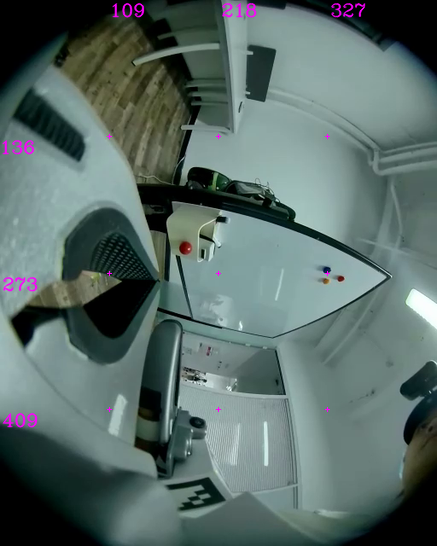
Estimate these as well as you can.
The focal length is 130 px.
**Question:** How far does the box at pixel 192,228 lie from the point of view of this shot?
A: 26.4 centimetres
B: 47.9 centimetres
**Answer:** A

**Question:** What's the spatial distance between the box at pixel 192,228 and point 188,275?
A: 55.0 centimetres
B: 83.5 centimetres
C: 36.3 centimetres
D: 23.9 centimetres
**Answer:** C

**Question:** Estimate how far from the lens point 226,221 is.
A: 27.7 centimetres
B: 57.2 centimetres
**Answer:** A

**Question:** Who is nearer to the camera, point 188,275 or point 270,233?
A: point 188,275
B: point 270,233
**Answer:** B

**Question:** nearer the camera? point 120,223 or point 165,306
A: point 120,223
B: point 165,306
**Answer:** A

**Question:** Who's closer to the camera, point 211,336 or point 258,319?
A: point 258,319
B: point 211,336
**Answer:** A

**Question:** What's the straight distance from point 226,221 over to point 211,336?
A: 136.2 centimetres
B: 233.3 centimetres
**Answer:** B

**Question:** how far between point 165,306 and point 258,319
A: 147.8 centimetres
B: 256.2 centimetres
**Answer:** A

